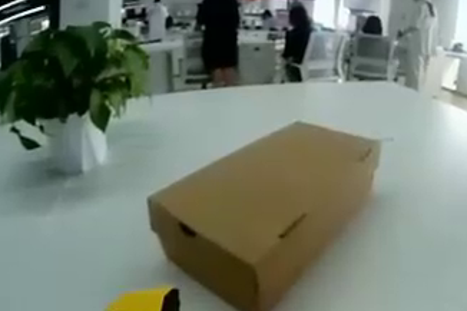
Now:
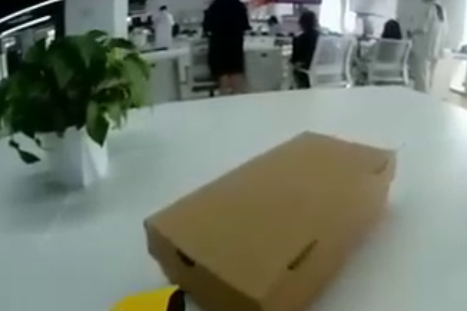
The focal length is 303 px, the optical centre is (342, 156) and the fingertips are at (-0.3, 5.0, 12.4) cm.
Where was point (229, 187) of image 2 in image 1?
[226, 169]
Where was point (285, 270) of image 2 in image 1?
[277, 238]
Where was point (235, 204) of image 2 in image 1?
[232, 182]
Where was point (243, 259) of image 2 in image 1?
[240, 229]
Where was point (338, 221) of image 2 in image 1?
[326, 202]
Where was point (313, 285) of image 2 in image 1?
[302, 258]
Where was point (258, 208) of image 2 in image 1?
[253, 186]
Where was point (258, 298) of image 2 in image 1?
[253, 263]
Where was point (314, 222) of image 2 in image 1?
[304, 200]
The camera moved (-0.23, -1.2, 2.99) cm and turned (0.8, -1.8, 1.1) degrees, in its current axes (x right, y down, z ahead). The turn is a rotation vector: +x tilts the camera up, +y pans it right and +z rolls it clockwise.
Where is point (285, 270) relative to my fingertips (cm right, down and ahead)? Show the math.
Match in image 1: (277, 238)
Lens distortion: too large to triangulate
Depth ~ 21.7 cm
Right of the camera ~ -4.3 cm
Down from the camera ~ 8.6 cm
From the fingertips = (right, down, depth) - fingertips = (-4.3, 8.6, 21.7) - (-0.3, 5.0, 12.4) = (-4.0, 3.6, 9.3) cm
Between the fingers? no
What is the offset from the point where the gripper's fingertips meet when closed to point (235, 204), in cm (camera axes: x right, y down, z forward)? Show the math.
Match in image 1: (232, 182)
Lens distortion: small
Without the rotation = (232, 182) rotated by (-0.8, 1.8, -1.1) degrees = (243, 188)
Parallax in y = 188 - 204 = -16 px
Pixels from centre = 188 - 156 = 32 px
Depth = (focal length * move down - pixels from centre * move ahead) / parallax = (303 * (-1.2) - 32 * 2.99) / (-16) = (-363.6 - 95.68) / (-16) = -459.28 / (-16) = 28.7 cm
Right of the camera ~ -10.6 cm
Down from the camera ~ 4.7 cm
From the fingertips = (right, down, depth) - fingertips = (-10.6, 4.7, 28.7) - (-0.3, 5.0, 12.4) = (-10.3, -0.3, 16.3) cm
Between the fingers? no
